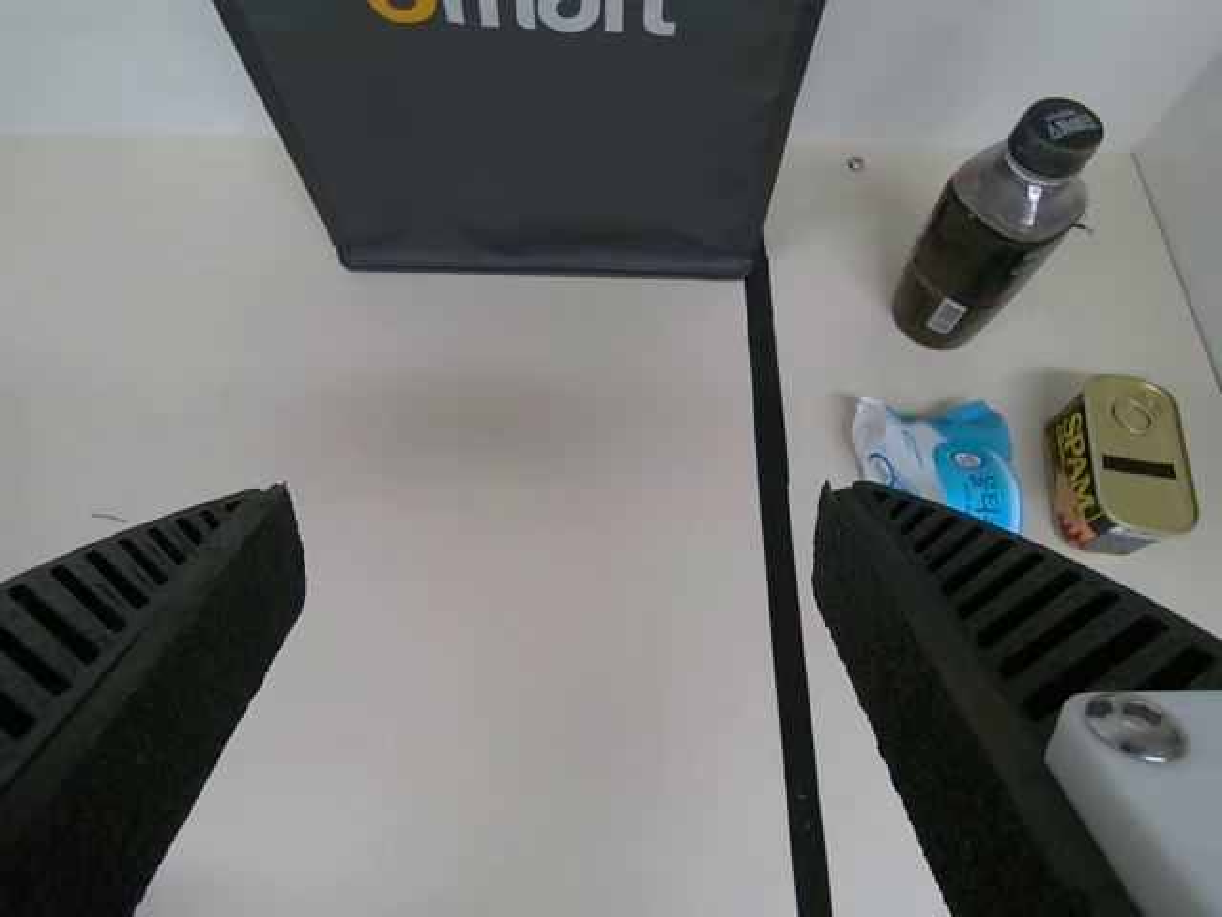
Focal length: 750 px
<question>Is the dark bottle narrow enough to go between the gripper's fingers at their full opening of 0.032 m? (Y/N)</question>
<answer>N.</answer>
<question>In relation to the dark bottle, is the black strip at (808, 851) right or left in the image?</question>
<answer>Left.</answer>
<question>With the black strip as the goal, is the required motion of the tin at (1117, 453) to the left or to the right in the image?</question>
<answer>Left.</answer>
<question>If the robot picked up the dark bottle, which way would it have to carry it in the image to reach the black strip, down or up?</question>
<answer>Down.</answer>
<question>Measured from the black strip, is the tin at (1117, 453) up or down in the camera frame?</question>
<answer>Up.</answer>
